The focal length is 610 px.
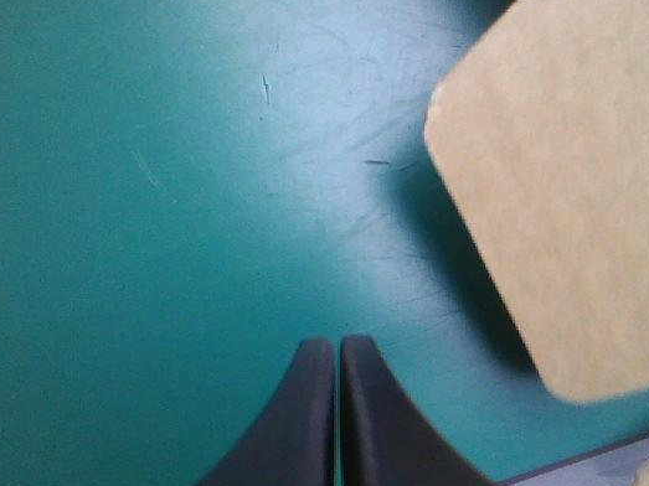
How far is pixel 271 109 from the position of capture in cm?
22.5

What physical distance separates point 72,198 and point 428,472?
0.606ft

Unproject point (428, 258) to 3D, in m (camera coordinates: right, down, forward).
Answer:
(0.039, 0.006, 0.229)

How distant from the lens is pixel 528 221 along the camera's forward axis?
0.575 feet

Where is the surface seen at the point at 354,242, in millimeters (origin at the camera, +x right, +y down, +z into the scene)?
(11, 0, 227)

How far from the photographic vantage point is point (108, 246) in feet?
0.729

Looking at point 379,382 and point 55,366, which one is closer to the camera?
point 379,382

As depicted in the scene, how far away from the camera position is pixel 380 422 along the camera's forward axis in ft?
0.281

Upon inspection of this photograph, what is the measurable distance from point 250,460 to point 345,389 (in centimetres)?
2.5

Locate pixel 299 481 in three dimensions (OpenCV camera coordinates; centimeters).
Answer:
(-0.3, 2.7, 7.2)

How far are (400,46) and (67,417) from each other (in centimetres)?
18.0

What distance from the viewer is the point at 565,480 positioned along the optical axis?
0.231 m

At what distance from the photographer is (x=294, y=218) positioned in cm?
22.6

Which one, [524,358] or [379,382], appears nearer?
[379,382]

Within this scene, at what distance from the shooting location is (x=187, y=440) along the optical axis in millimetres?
224

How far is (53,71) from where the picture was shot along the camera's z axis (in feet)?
0.724

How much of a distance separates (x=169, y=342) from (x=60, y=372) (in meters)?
0.039

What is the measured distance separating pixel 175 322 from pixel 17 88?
10.1 centimetres

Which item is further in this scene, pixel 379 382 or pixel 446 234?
pixel 446 234

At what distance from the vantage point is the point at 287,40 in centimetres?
22.5
